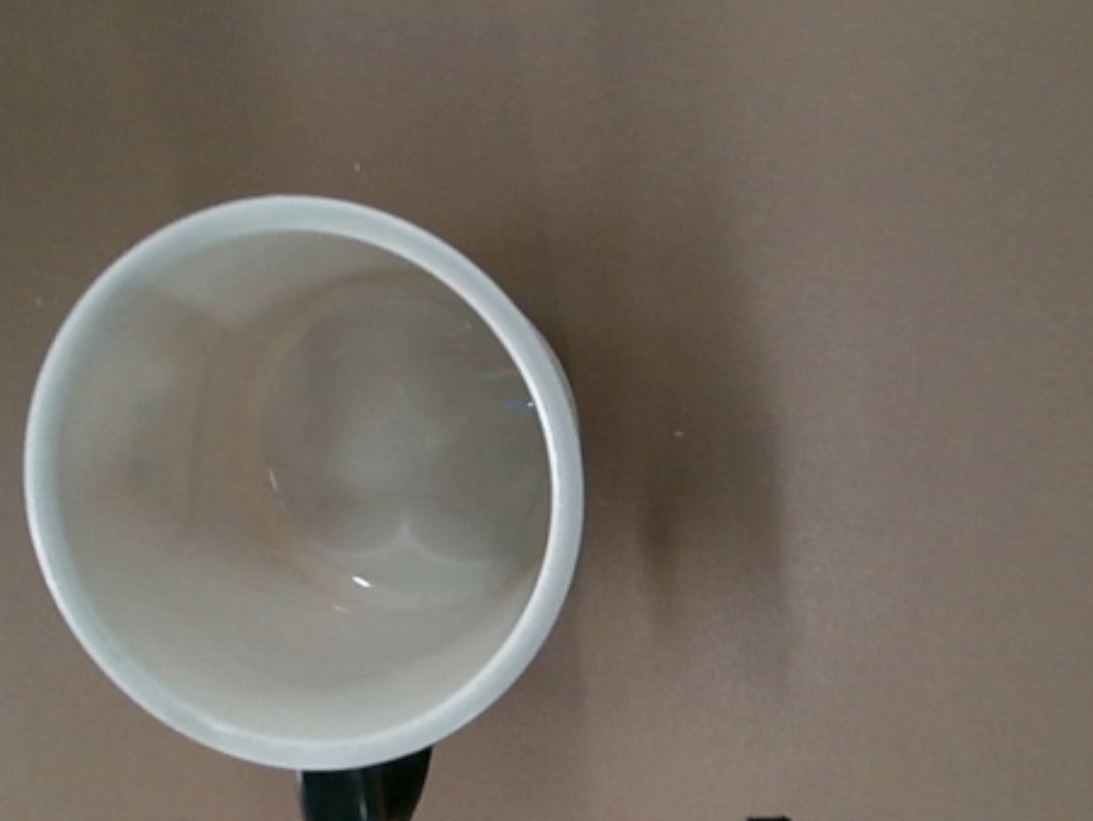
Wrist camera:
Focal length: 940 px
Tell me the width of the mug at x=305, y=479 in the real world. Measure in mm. 99 millimeters
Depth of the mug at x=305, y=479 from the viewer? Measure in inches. 9.5 inches
